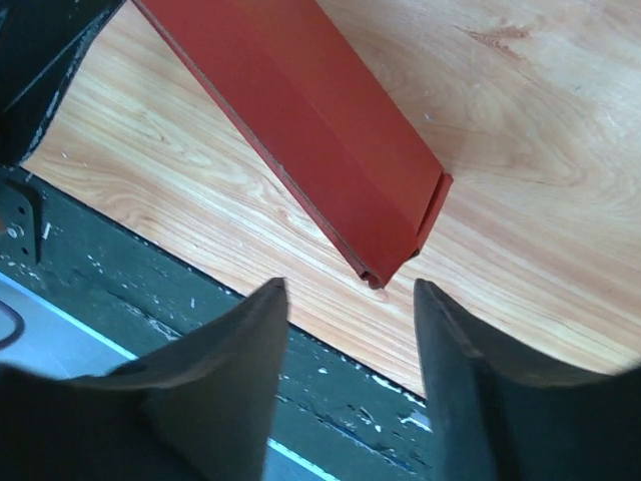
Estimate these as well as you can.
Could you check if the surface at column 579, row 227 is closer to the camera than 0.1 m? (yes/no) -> No.
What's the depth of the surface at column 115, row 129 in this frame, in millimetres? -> 278 mm.
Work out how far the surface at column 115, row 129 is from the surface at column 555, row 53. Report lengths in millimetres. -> 249 mm.
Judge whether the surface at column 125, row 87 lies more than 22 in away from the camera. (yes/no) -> No.
